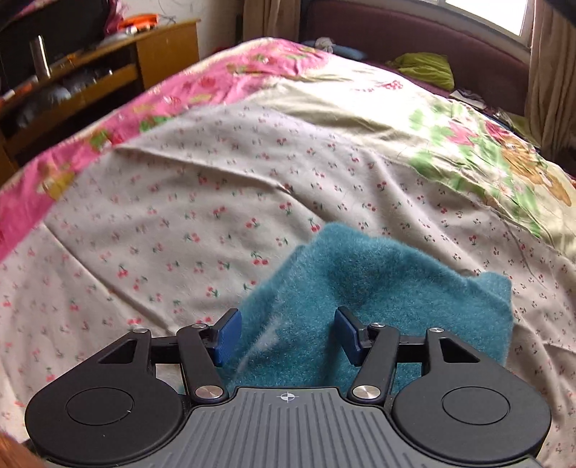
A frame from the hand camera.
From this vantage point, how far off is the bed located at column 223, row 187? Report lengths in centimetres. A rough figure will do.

31 centimetres

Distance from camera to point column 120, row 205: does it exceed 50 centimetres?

No

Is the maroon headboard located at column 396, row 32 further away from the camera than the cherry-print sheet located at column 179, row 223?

Yes

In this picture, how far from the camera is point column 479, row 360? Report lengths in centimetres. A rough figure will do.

6 centimetres

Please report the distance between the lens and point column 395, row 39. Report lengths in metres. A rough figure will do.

1.25 metres

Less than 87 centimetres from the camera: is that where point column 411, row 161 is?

Yes

